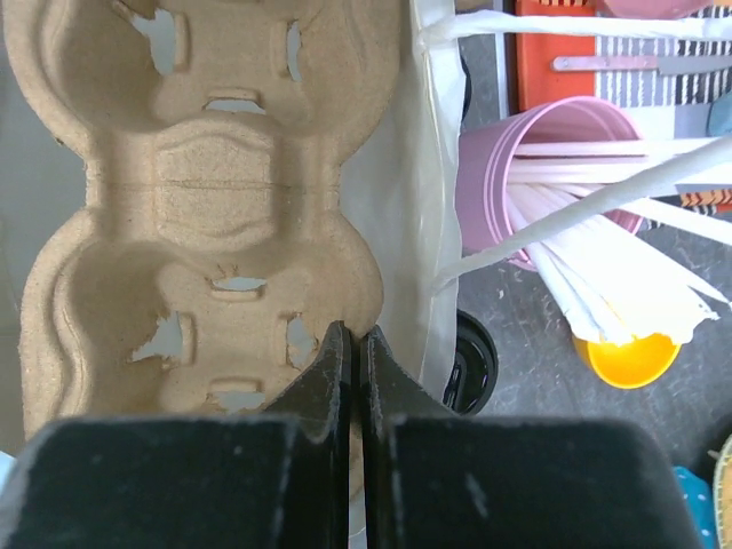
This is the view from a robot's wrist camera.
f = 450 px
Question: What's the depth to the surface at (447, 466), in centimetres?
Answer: ~3.2 cm

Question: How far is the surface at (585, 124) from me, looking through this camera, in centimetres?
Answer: ~28.6 cm

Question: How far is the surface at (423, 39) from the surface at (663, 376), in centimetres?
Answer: ~53.5 cm

